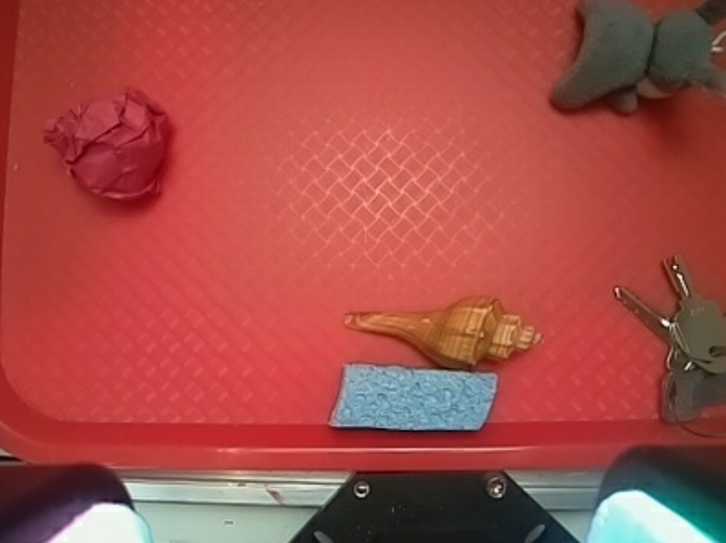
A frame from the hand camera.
tray in view - true
point (445, 403) depth (from camera) - 10.2 inches
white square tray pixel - white square tray not found
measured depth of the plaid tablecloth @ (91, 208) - not found
